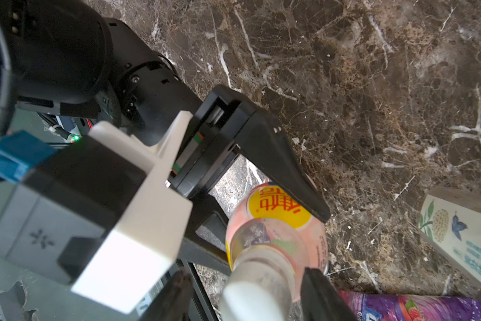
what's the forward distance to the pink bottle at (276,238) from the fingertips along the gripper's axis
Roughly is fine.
3 centimeters

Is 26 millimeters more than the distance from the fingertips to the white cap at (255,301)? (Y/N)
Y

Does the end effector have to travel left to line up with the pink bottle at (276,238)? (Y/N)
N

